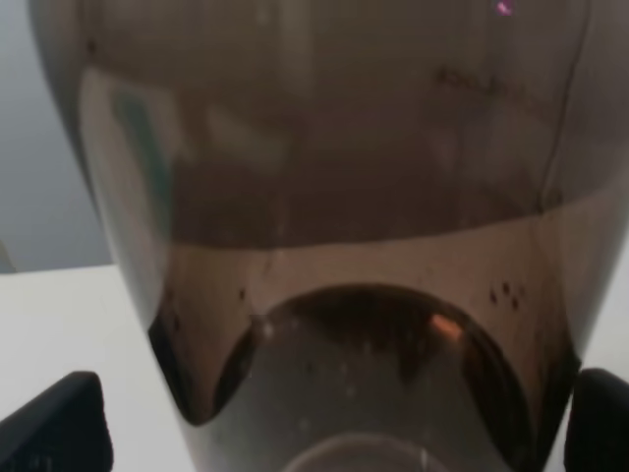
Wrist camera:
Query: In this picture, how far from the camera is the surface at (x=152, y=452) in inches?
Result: About 9.1 inches
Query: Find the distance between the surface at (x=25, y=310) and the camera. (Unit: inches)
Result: About 11.7 inches
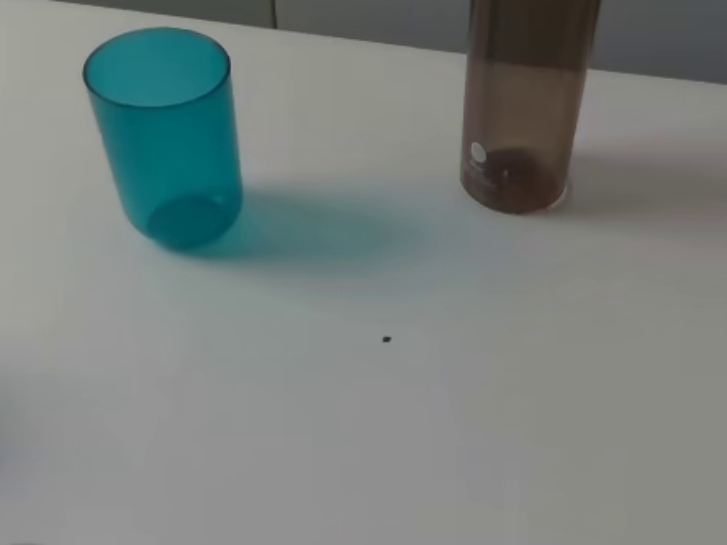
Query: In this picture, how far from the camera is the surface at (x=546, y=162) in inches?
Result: About 21.5 inches
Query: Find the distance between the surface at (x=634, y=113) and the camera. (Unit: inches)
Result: About 25.3 inches
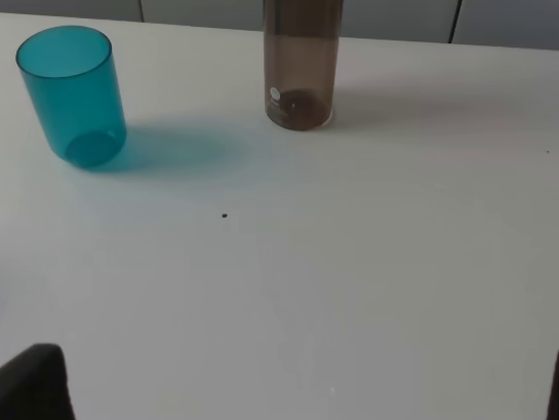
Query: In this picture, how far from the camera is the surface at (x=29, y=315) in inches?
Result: About 17.1 inches
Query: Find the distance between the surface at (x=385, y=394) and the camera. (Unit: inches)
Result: About 15.9 inches
